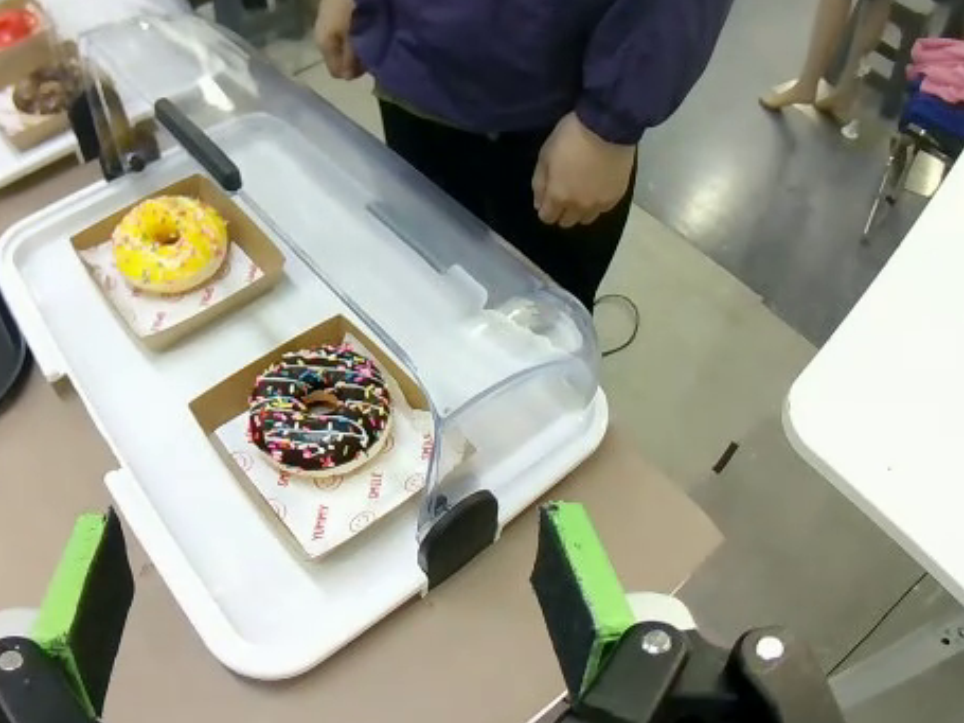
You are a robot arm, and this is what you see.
Suppose the sprinkled donut @ (320, 414) stays put and the yellow donut @ (170, 240) is blown away from it. Would the yellow donut @ (170, 240) drift to the right in the photo?
[A] no
[B] yes
A
If the image were rotated 90 degrees counterclockwise, would the yellow donut @ (170, 240) be above or below the sprinkled donut @ (320, 414)?
[A] above
[B] below
B
What sign is the white tray @ (274, 611)'s horizontal offset from centre if leftward counts as positive, negative or positive?
[A] negative
[B] positive
B
In a left-right mirrored copy of this photo, which side shows the white tray @ (274, 611), right or left?
[A] right
[B] left
A
